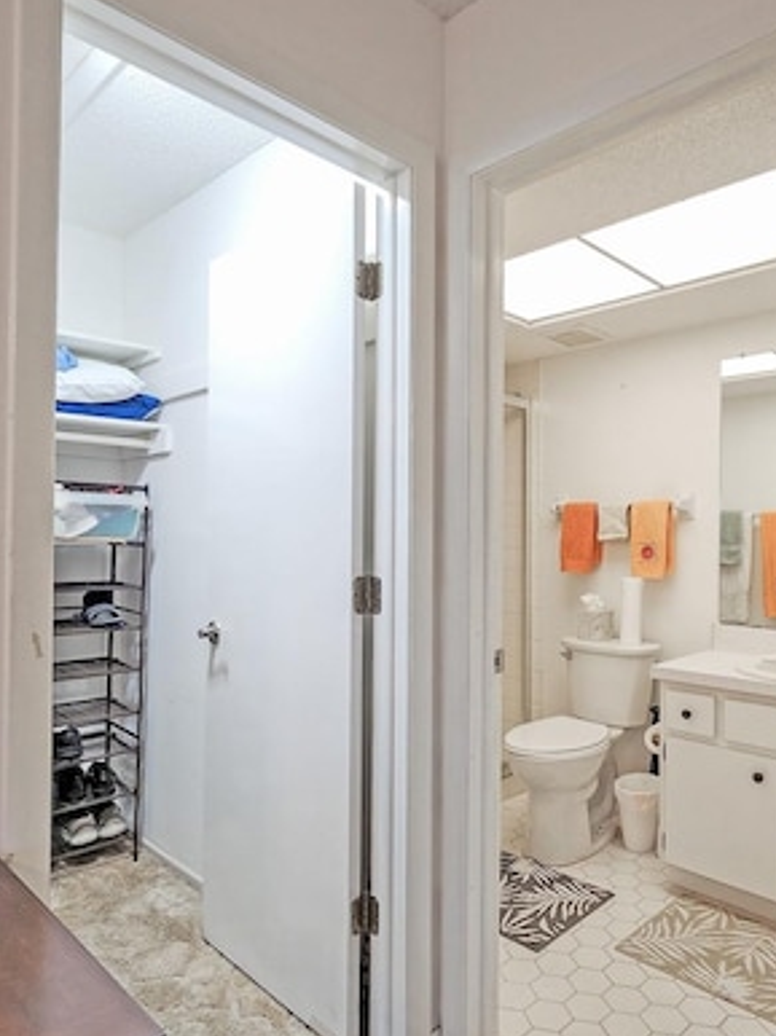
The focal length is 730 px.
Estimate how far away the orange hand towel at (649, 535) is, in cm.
322.7
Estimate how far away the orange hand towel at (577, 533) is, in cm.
353.1
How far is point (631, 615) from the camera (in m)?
3.22
